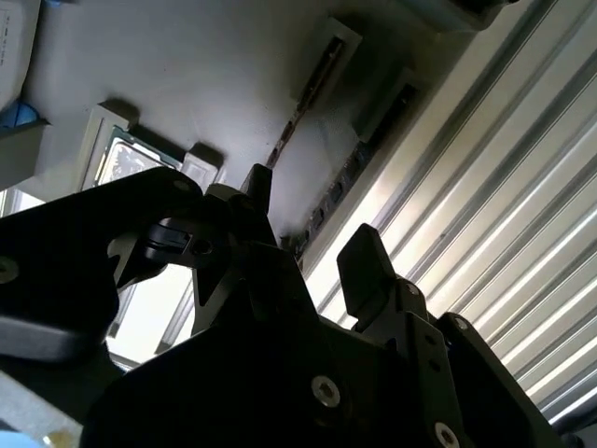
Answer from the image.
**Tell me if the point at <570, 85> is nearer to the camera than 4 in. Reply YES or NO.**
NO.

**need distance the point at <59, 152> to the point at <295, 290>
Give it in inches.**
Approximately 6.8 in.

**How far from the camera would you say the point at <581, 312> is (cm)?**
Approximately 24.1 cm.

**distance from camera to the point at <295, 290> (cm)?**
Approximately 8.6 cm.

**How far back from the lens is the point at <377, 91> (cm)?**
Approximately 17.7 cm.

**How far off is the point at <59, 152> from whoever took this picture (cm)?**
Approximately 19.3 cm.

